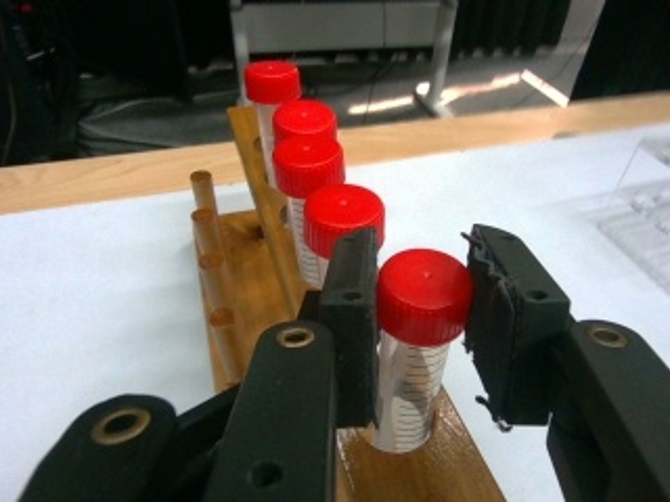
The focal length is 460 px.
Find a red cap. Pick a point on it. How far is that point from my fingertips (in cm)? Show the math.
Where the fingertips would meet: at (419, 282), depth ≈ 11.4 cm
Red cap: at (342, 208), depth ≈ 9.9 cm
Ahead = object depth − fingertip depth = 9.9 − 11.4 = -1.5 cm
Right of the fingertips ≈ -1.8 cm
Down from the fingertips ≈ -1.7 cm
Total distance = √(ahead² + right² + down²) = √((-1.5)² + (-1.8)² + (-1.7)²) = 2.9 cm
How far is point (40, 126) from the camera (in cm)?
120.1
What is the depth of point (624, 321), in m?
0.27
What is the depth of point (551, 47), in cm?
245.2
